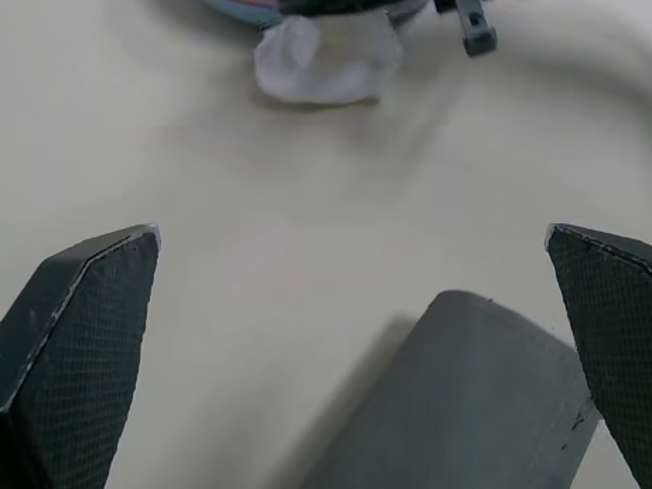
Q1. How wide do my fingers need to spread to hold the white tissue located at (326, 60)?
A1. 4.3 cm, roughly.

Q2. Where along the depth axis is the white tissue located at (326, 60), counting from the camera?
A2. Close to 28.2 cm.

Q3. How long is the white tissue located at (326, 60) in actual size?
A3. About 7.7 cm, I think.

